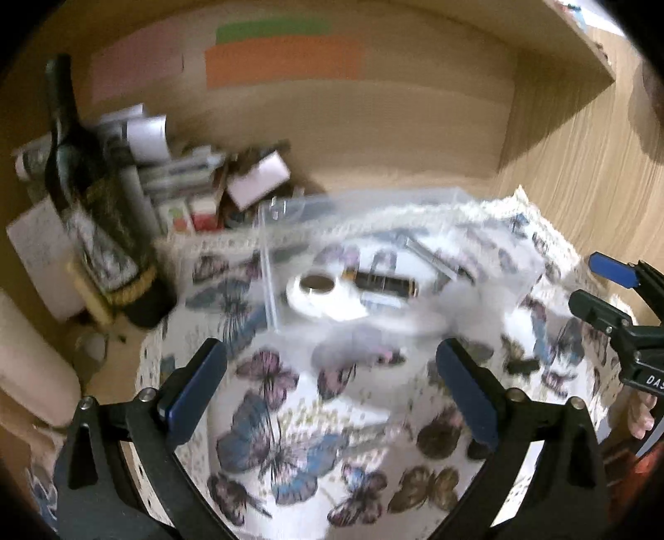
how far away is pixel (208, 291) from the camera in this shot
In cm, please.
24.1cm
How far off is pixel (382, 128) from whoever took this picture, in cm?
33.3cm
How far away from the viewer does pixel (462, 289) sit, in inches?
8.8in
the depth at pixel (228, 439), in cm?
14.6cm
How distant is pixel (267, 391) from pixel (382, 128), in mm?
364mm
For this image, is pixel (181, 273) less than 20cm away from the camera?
no
